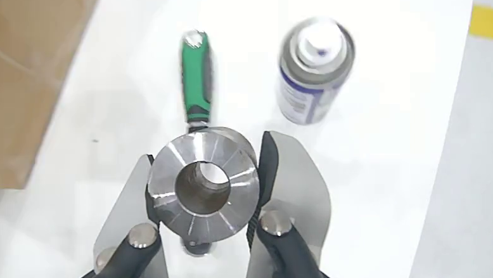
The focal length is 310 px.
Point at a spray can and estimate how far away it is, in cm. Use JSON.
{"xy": [312, 76], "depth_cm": 17.8}
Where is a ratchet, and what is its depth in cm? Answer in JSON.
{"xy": [196, 76], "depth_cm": 27.0}
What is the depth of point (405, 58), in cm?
25.8
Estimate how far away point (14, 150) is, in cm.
29.8
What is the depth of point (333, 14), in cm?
27.5
